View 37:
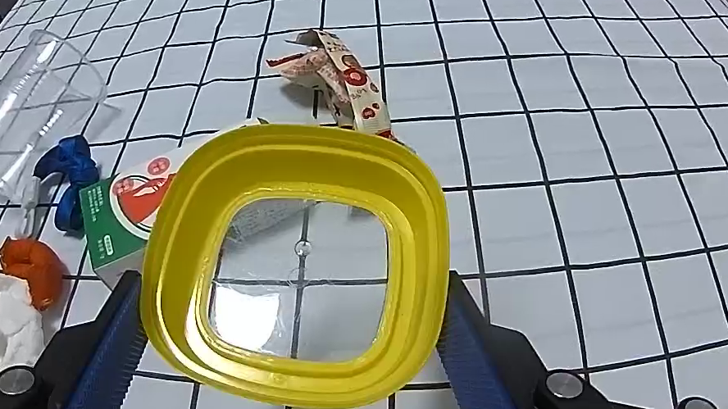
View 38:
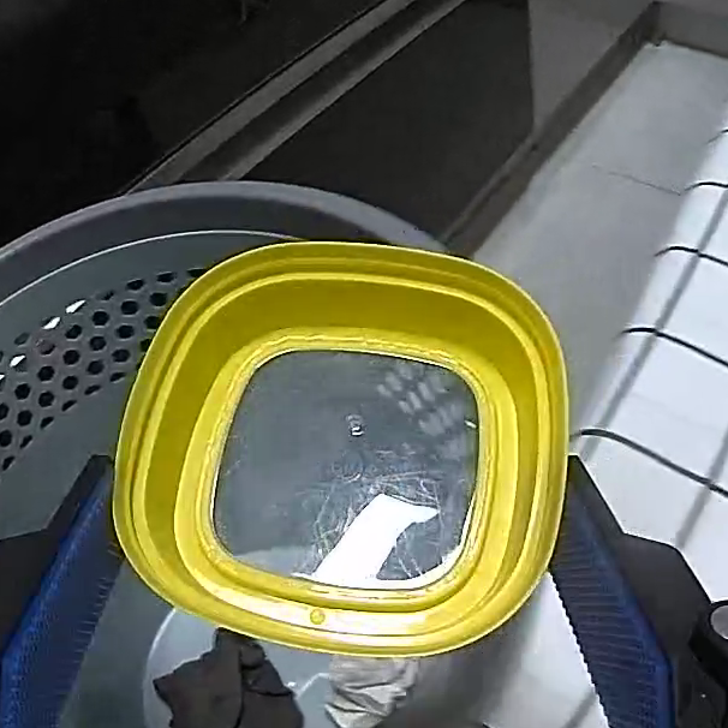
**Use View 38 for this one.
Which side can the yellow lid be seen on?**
left

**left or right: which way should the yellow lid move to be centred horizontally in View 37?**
right

